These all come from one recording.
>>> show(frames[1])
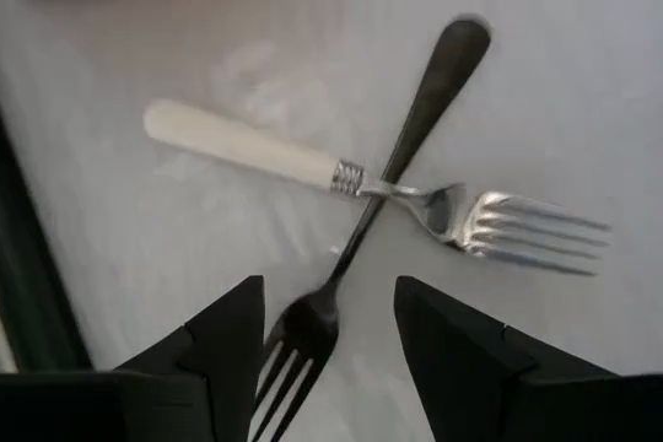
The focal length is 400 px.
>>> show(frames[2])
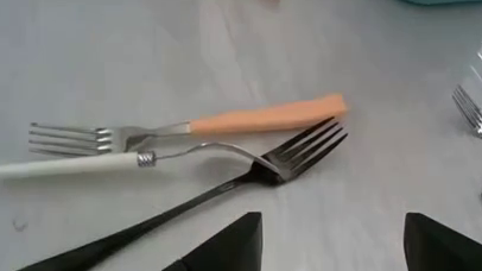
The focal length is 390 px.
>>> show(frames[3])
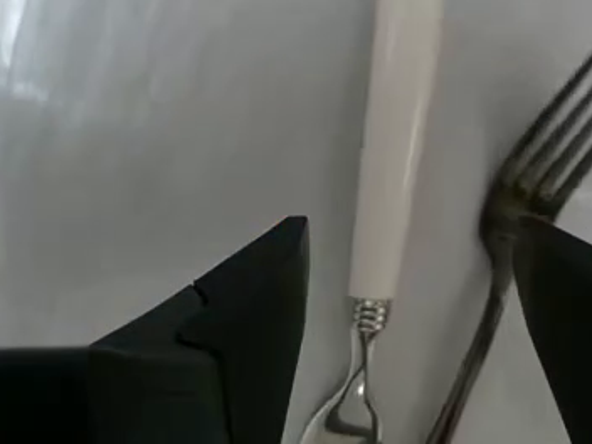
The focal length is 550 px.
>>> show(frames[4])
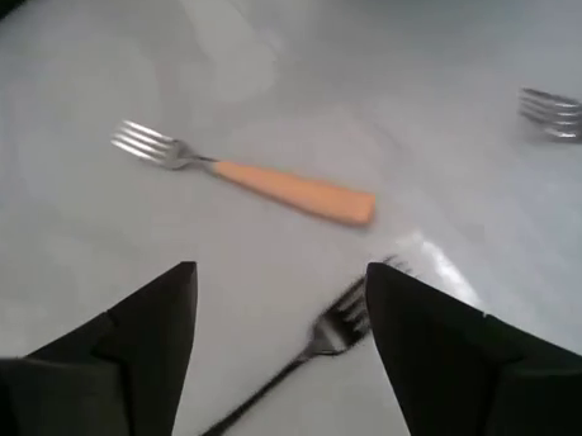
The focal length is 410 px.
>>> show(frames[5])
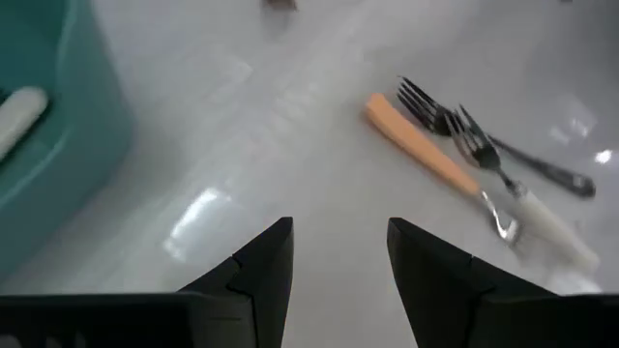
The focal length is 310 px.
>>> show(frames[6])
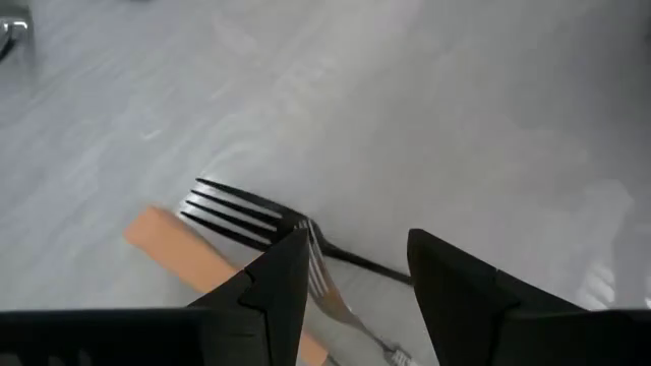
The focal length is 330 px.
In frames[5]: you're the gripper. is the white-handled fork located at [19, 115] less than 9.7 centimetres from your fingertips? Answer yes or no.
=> no
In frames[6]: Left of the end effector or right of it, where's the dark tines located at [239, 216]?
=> left
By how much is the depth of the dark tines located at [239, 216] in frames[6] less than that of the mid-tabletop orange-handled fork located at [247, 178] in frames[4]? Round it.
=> 9 centimetres
